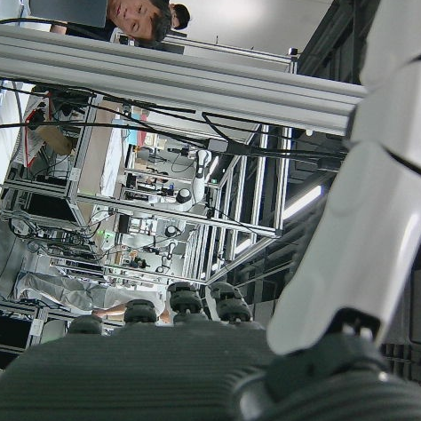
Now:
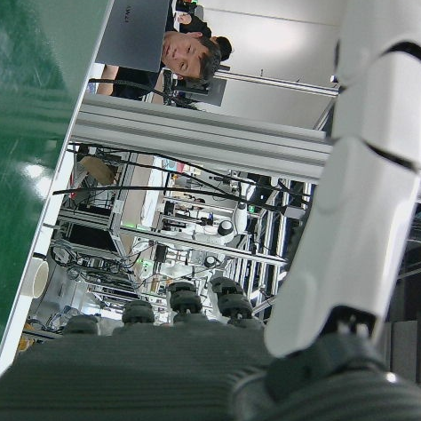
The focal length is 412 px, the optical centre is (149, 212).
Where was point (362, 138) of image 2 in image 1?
moved
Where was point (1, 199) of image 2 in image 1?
out of view
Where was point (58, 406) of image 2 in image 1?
on the gripper
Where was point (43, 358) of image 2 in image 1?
on the gripper
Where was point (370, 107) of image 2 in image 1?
moved
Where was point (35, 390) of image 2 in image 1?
on the gripper
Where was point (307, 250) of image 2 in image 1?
on the gripper
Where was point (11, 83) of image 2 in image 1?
out of view
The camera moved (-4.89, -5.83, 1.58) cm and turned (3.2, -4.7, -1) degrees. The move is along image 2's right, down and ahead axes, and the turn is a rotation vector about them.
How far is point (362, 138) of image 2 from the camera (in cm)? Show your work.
In image 1: it moved, so can't triangulate
Estimated depth ≈ 8.9 cm
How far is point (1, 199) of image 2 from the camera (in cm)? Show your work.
In image 1: out of view, so can't triangulate
Estimated depth ≈ 26.4 cm
